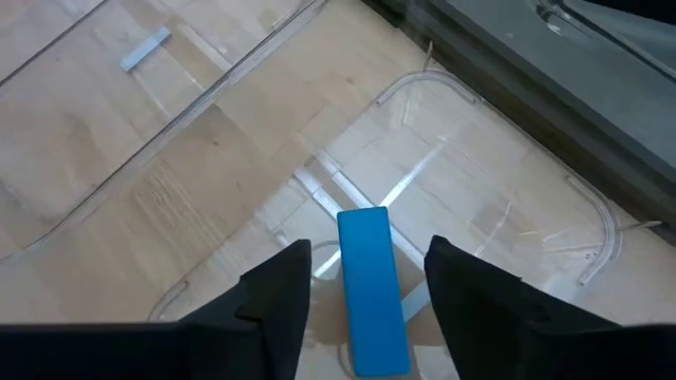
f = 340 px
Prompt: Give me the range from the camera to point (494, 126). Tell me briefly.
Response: Point (494, 126) has a depth from the camera of 19.3 centimeters.

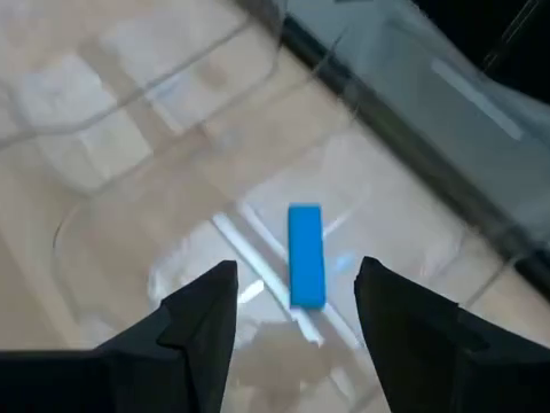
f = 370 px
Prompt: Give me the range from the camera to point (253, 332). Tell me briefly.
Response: Point (253, 332) has a depth from the camera of 27.3 centimeters.

